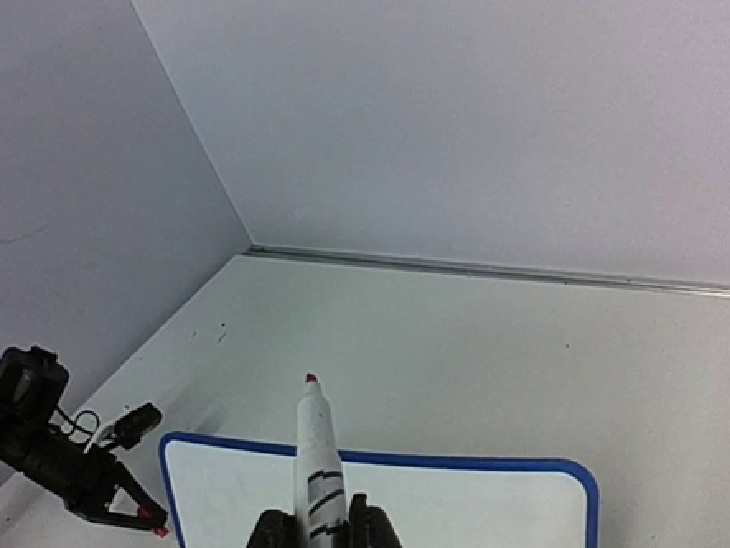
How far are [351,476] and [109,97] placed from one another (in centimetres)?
75.6

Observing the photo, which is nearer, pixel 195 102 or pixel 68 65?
pixel 68 65

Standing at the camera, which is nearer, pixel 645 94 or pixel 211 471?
pixel 211 471

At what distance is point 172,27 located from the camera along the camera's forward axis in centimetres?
80.3

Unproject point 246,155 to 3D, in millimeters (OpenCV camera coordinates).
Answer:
(-196, -197, 915)

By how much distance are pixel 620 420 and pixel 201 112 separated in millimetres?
779

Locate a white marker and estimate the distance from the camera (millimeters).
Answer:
(318, 461), 106 millimeters

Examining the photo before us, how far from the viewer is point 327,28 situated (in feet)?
2.16

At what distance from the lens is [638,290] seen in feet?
1.98

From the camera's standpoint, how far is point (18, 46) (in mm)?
678

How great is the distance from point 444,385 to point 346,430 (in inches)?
4.50

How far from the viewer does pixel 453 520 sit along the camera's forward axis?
285 millimetres

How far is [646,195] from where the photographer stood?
0.57 m

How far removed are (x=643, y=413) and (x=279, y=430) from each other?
389 millimetres

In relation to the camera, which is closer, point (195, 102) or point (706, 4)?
point (706, 4)

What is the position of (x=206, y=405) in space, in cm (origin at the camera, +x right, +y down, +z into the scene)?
(-20.4, 17.3, 70.6)

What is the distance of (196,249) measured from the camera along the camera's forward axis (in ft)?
3.23

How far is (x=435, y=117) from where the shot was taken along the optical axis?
0.66 meters
